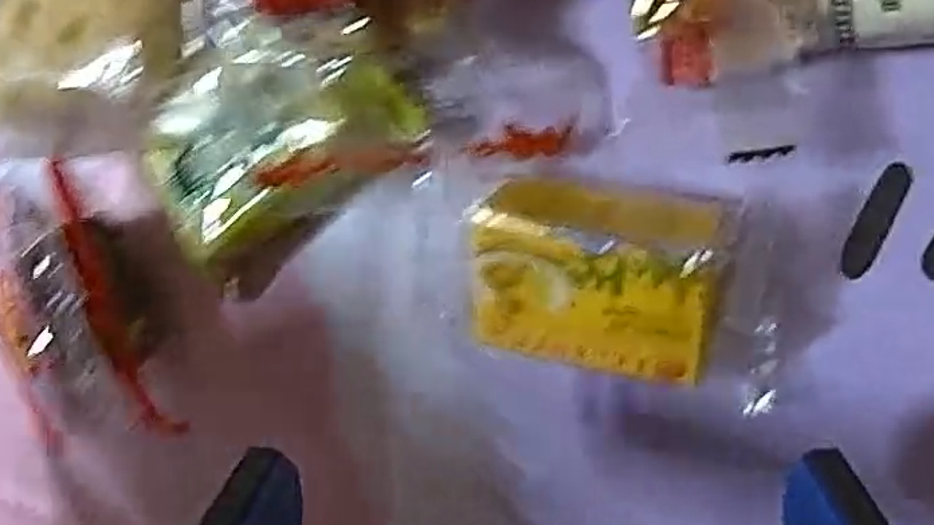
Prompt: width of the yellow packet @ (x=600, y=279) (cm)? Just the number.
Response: 4

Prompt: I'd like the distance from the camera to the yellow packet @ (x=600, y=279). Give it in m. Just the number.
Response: 0.13

